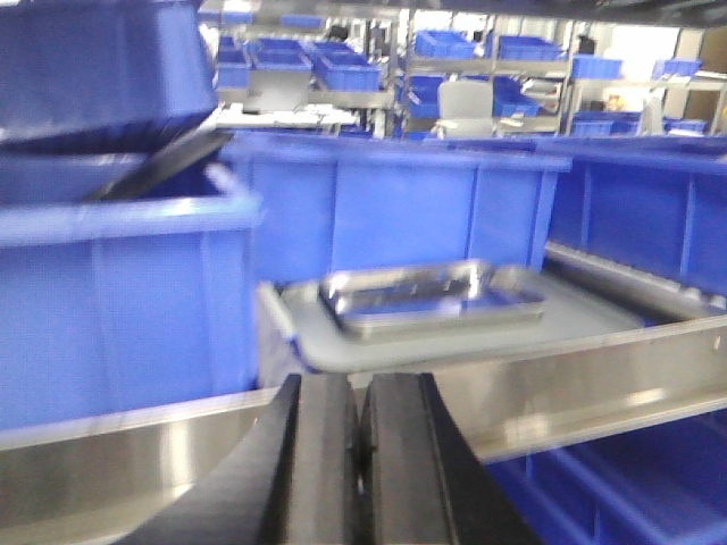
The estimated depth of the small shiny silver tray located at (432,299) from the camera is 676 mm.
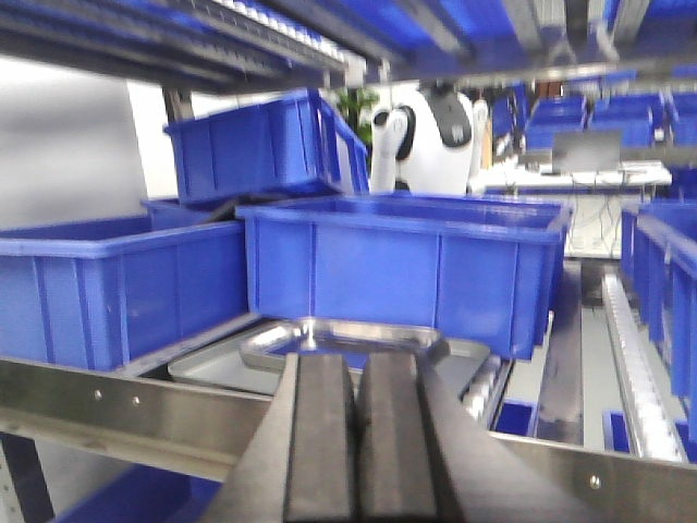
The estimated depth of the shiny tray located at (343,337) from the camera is 776 mm.
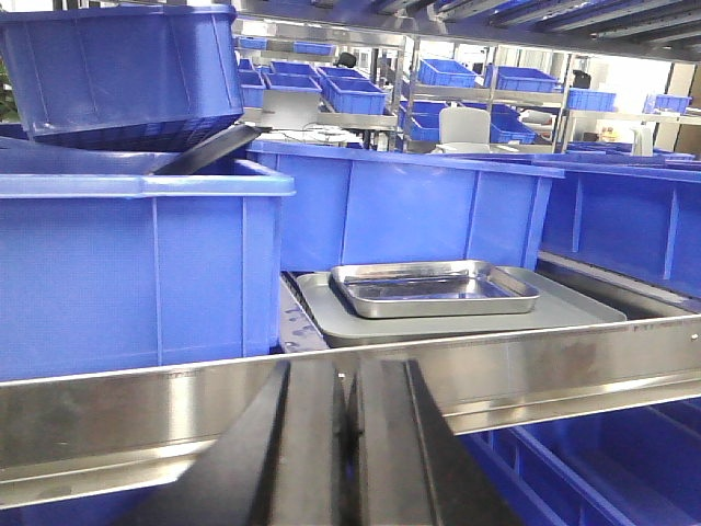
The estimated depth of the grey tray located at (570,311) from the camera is 676 mm.
